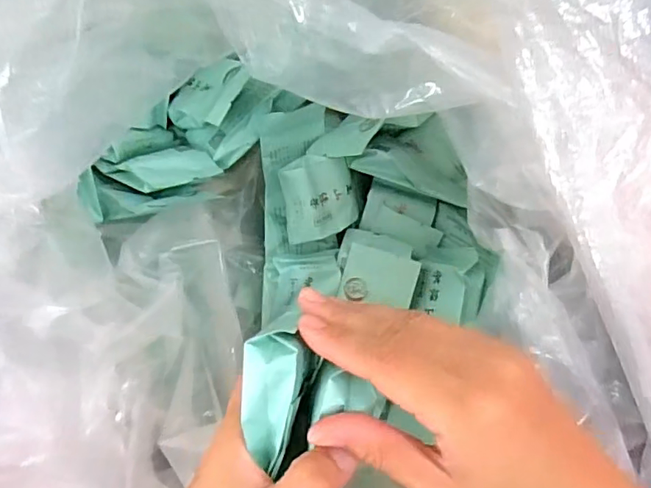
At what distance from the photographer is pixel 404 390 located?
0.200 m

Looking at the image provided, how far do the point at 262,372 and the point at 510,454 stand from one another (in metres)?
0.104

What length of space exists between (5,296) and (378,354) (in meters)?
0.173

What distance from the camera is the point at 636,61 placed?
199mm

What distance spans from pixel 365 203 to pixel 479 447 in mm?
262

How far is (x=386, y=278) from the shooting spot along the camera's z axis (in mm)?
396

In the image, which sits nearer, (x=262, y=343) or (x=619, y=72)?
(x=619, y=72)

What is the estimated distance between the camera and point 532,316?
0.280 metres

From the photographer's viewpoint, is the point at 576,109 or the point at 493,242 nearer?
the point at 576,109

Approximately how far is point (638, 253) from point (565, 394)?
0.272 ft

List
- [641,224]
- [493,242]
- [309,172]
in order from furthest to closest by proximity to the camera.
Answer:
[309,172]
[493,242]
[641,224]

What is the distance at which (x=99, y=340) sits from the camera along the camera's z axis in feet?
0.978

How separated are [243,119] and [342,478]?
0.266 meters

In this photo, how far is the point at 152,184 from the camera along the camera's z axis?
36.2cm

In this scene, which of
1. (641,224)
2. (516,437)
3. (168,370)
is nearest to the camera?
(516,437)

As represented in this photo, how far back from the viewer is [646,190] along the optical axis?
0.208m

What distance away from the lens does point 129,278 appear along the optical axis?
34.8 centimetres

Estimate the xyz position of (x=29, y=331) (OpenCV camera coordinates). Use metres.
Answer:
(-0.143, 0.042, 0.256)

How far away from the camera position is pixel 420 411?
197mm

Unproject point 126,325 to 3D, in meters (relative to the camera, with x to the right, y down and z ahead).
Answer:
(-0.120, 0.049, 0.320)

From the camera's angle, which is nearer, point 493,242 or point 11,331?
point 11,331

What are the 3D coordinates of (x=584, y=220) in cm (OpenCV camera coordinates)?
(10.3, -0.9, 21.1)

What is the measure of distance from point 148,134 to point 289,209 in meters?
0.131
